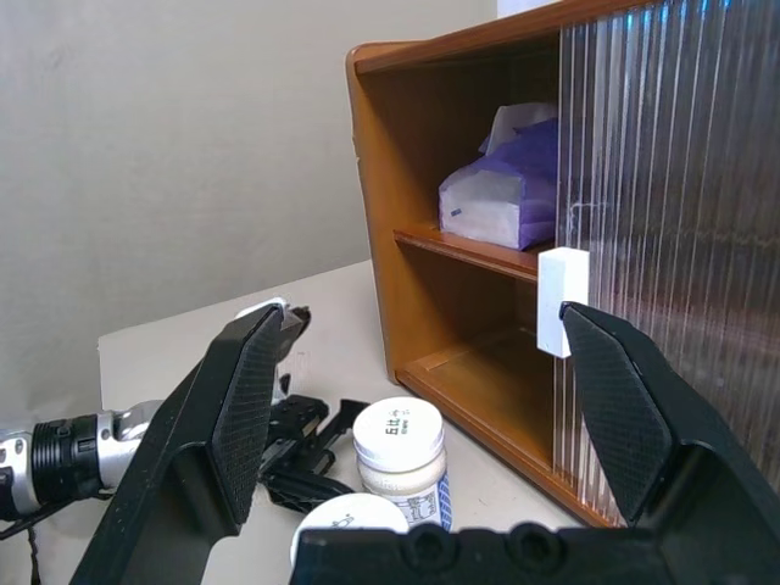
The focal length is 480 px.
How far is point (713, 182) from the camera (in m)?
0.187
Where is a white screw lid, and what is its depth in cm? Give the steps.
Location: (399, 432)
Endpoints: (354, 434), (443, 434)
Size in pixels = 443 - 354 = 89 px
True size: about 5.1 cm
Distance = focal length * true size / size in pixels = 480 * 5.1 / 89 = 27.5 cm
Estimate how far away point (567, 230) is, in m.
0.249
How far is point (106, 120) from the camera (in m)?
0.931
